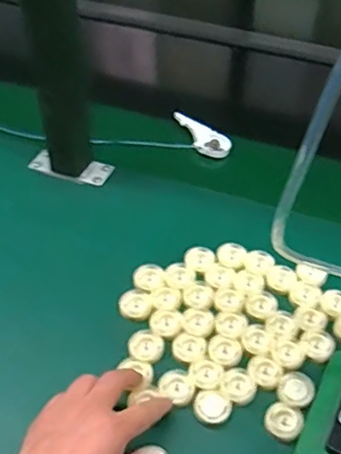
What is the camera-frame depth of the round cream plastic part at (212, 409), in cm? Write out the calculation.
Opposite edges: (192, 407), (232, 407)
True size parallel to the image plane ≈ 3.4 cm
Size in the image = 232 − 192 = 40 px
Focal length ≈ 560 px
Distance from the camera = focal length × true size / size in the image = 560 × 3.4 / 40 = 47.6 cm
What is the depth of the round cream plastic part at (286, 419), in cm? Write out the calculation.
Opposite edges: (265, 413), (302, 429)
True size parallel to the image plane ≈ 3.4 cm
Size in the image = √((302 − 265)² + (429 − 413)²) = 40 px
Distance from the camera = focal length × true size / size in the image = 560 × 3.4 / 40 = 47.6 cm
